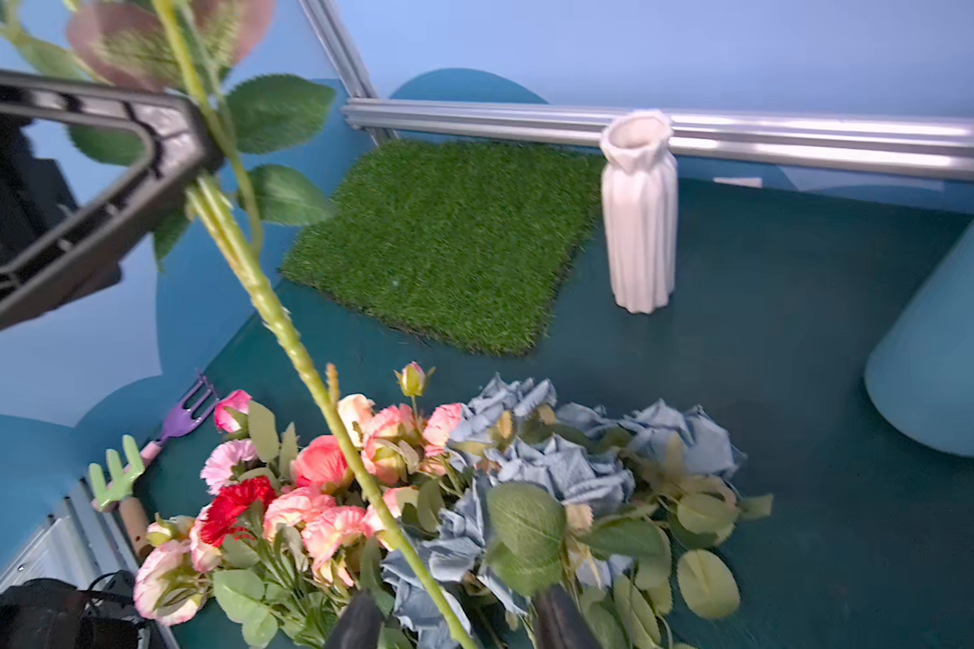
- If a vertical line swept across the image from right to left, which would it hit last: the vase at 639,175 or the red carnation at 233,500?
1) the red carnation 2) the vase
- 1
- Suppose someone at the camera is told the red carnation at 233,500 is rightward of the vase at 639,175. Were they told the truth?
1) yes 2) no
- 2
